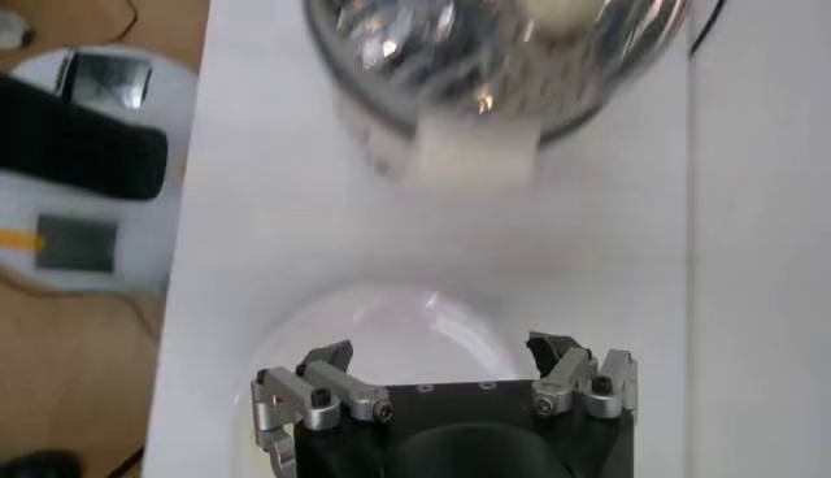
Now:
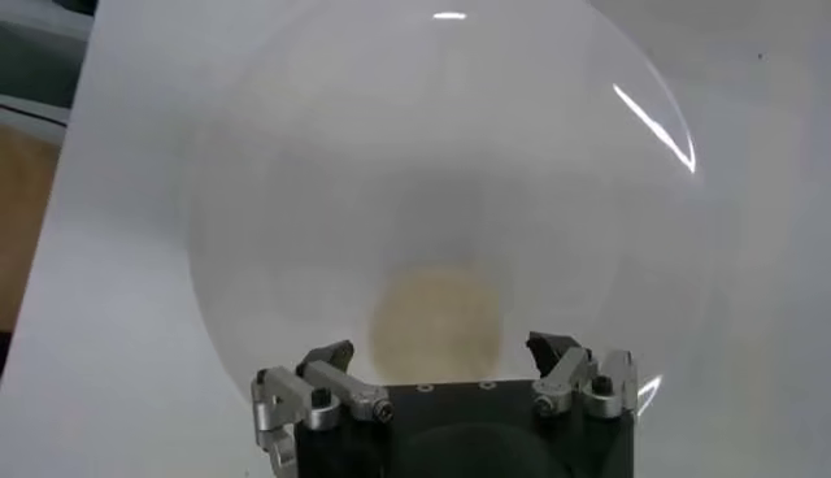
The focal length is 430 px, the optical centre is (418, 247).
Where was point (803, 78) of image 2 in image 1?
[591, 297]
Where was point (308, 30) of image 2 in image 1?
[280, 332]
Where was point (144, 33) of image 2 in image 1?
[187, 342]
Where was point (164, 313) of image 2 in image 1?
out of view
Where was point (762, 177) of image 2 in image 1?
hidden
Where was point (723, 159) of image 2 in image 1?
hidden
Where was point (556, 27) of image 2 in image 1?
[426, 304]
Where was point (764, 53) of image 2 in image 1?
[565, 285]
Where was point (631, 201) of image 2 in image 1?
hidden
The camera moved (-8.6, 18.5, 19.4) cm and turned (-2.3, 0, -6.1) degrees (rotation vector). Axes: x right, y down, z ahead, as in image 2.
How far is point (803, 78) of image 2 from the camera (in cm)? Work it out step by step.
In image 1: (591, 297)
Lens distortion: small
Without the rotation = (591, 297) rotated by (2.3, 0, 6.1) degrees = (585, 298)
Disparity in y = 298 − 78 = 220 px
Pixels from centre = 298 − 247 = 51 px
Depth = (focal length × move down − pixels from centre × move ahead) / disparity = (430 × 18.5 − 51 × 19.4) / 220 = (7955 − 989.4) / 220 = 6965.6 / 220 = 31.7 cm
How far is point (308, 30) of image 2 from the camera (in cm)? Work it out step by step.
In image 1: (280, 332)
Lens distortion: small
Without the rotation = (280, 332) rotated by (2.3, 0, 6.1) degrees = (274, 299)
Disparity in y = 299 − 30 = 269 px
Pixels from centre = 299 − 247 = 52 px
Depth = (focal length × move down − pixels from centre × move ahead) / disparity = (430 × 18.5 − 52 × 19.4) / 269 = (7955 − 1008.8) / 269 = 6946.2 / 269 = 25.8 cm
